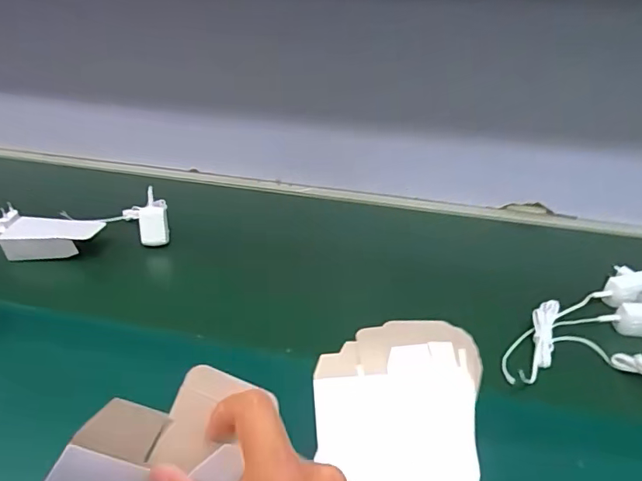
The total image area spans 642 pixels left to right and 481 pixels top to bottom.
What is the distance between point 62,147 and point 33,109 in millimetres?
94

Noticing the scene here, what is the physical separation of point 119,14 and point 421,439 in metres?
0.87

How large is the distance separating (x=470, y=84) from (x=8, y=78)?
0.97 m

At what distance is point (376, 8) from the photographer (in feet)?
2.54

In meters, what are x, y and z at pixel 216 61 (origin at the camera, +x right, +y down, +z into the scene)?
(-0.203, -0.346, 0.942)

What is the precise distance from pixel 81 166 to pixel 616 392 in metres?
1.02

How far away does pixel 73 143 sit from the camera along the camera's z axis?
1.06 meters

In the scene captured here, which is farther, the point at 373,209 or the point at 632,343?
the point at 373,209

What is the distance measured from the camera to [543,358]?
0.59m

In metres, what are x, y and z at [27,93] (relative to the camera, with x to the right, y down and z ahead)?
(-0.633, -0.317, 1.039)

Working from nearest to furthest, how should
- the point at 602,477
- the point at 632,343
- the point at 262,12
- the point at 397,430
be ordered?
the point at 397,430
the point at 602,477
the point at 632,343
the point at 262,12

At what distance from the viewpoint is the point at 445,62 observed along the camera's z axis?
882mm

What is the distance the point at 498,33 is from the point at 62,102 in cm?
86.5

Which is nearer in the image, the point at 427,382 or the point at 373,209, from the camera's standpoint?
the point at 427,382

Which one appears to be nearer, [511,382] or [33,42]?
[511,382]

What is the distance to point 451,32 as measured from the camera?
2.683 ft

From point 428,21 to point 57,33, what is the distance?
720mm

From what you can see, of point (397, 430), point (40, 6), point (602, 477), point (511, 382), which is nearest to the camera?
point (397, 430)

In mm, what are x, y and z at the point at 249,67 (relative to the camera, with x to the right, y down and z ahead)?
(-137, -332, 938)

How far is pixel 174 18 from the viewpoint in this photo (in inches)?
32.73

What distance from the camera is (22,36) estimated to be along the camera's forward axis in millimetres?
986

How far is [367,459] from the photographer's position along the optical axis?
1.164ft

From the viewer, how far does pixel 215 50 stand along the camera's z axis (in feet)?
2.99
